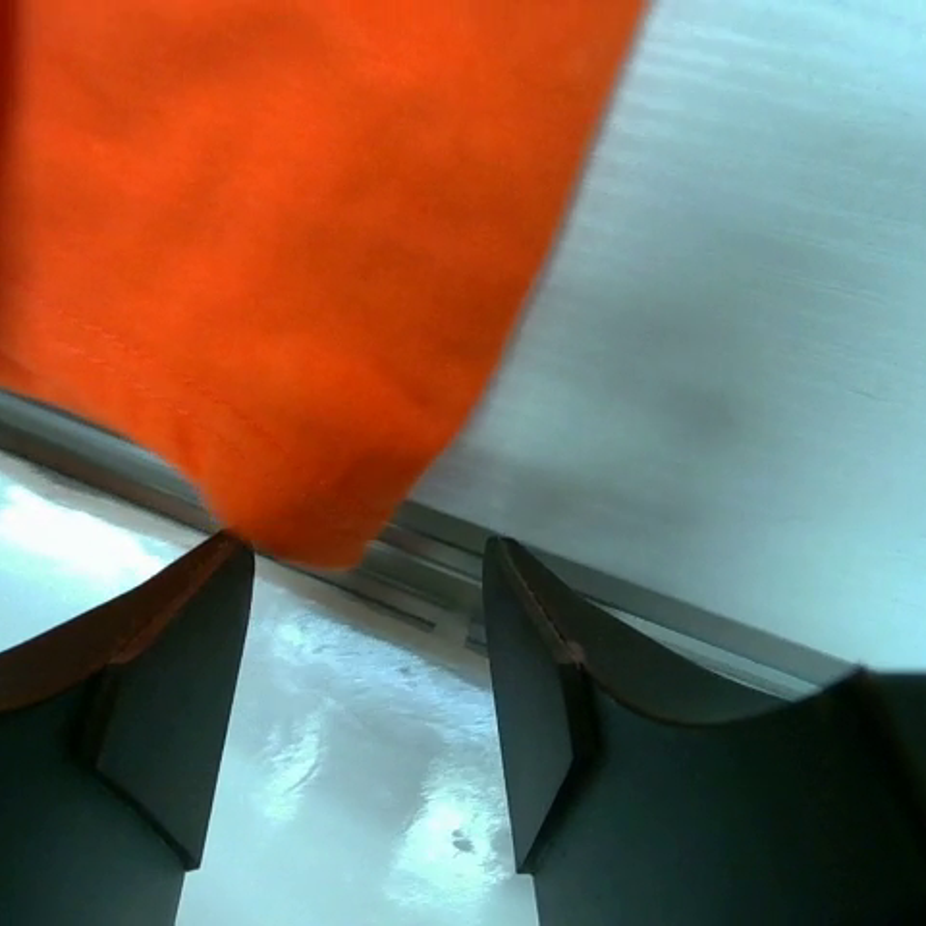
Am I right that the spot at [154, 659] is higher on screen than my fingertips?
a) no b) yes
a
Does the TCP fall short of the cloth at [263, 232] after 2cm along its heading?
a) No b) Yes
b
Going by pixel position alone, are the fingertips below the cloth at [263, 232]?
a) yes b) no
a
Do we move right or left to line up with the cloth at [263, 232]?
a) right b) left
b
